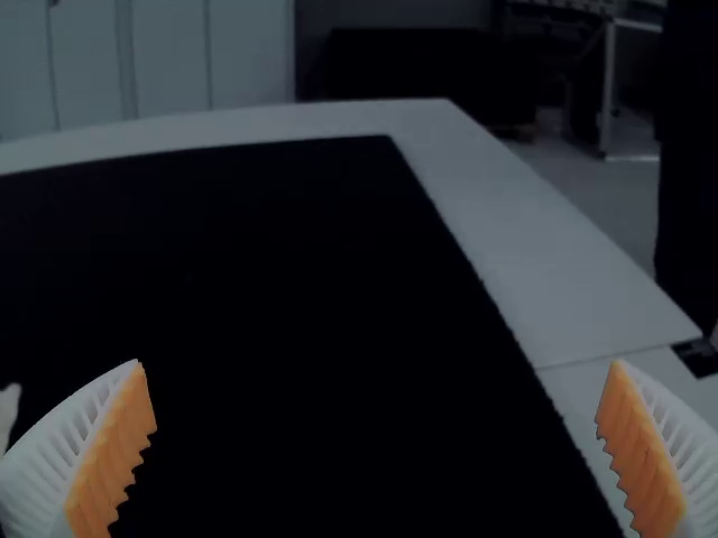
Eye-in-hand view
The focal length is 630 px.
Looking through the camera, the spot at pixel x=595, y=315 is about 50.1 centimeters away.
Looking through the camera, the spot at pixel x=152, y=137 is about 92.7 centimeters away.
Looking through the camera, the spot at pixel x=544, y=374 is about 43.5 centimeters away.
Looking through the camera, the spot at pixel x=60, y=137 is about 97.6 centimeters away.
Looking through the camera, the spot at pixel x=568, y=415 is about 39.6 centimeters away.
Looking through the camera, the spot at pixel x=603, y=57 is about 288.0 centimeters away.
